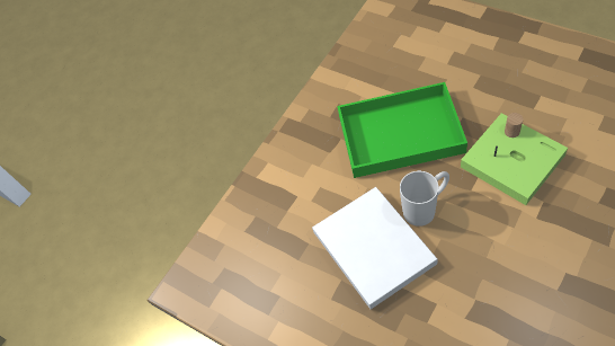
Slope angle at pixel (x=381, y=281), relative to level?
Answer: approx. 0 degrees
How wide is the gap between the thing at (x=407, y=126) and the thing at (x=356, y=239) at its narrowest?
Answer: approx. 4.7 cm
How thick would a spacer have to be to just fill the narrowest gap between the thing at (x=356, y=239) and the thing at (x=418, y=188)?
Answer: approx. 0.8 cm
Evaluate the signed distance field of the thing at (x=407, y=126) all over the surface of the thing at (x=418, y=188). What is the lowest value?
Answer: approx. 7.5 cm
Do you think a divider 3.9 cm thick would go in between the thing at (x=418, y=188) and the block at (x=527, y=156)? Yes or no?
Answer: yes
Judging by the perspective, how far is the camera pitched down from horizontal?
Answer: approx. 56 degrees
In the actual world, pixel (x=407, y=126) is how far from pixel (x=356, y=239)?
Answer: approx. 29.8 cm
